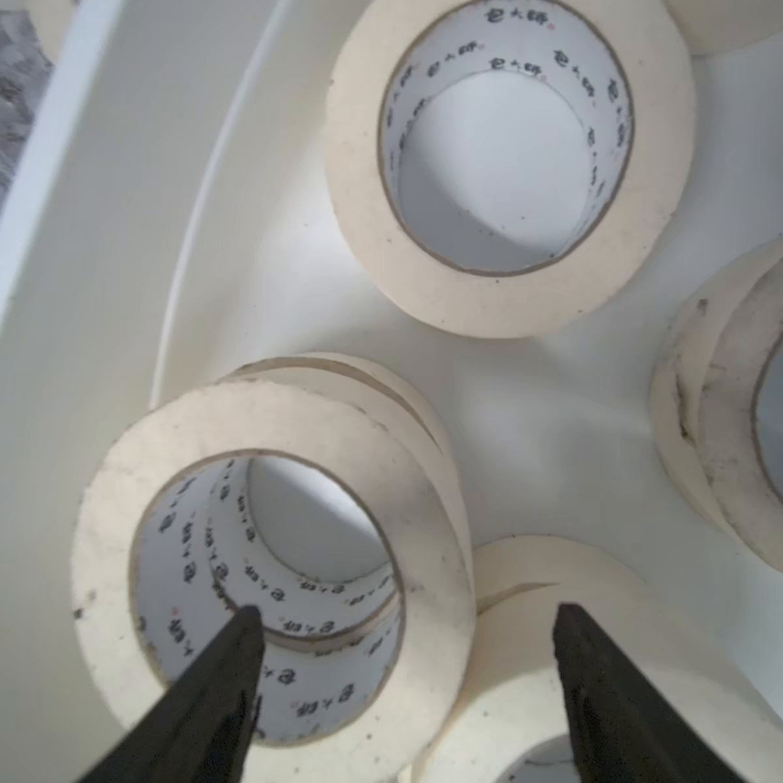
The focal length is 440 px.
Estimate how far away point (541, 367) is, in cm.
17.9
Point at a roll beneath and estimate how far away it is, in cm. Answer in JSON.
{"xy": [370, 640], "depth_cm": 14.8}
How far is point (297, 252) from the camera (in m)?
0.19
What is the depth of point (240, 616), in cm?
8.8
